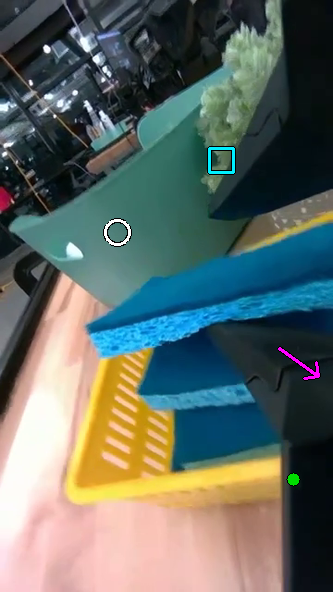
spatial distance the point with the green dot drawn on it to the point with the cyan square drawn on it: 19.3 cm
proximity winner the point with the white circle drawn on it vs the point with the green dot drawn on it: the point with the green dot drawn on it
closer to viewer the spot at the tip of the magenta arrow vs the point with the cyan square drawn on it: the spot at the tip of the magenta arrow
